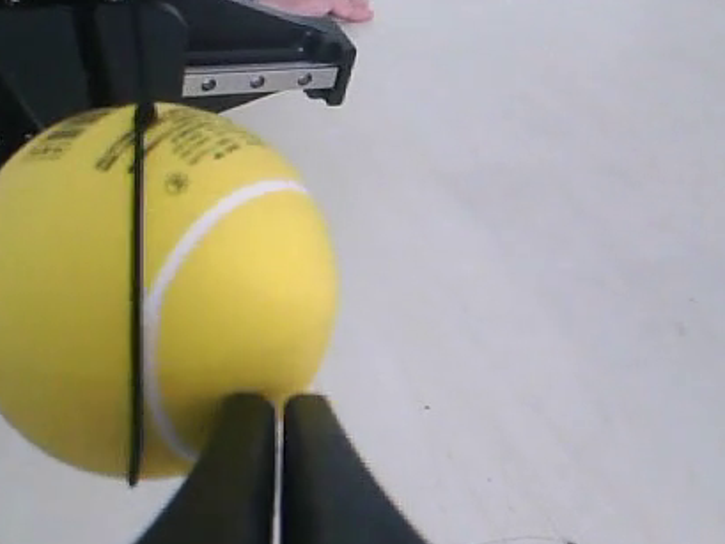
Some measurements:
Find a tennis ball. Give the pixel, then the depth in mm. Return JSON.
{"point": [148, 312], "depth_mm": 111}
So how far away from us is the surface at (458, 91) in this picture, in mm? Return JSON.
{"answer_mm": 609}
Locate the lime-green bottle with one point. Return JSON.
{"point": null}
